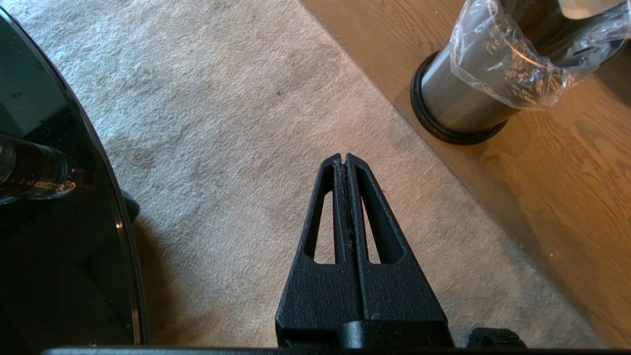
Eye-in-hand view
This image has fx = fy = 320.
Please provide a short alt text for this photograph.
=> A robot gripper points down over a pale carpet, between a glossy dark tabletop and a lined metal bin on a wooden floor.
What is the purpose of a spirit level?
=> A spirit level is used to check whether a surface is perfectly horizontal or vertical.
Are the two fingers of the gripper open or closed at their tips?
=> Closed
How far back from the lens is the spot at x=216, y=108?
=> 72.3 cm
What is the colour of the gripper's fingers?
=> Black
Determine whether the spot at x=179, y=19 is positioned at a distance of less than 180 cm from the camera.
=> yes
Need the farther of the spot at x=606, y=137 and the steel trash bin @ x=463, y=99 from the camera.
=> the spot at x=606, y=137
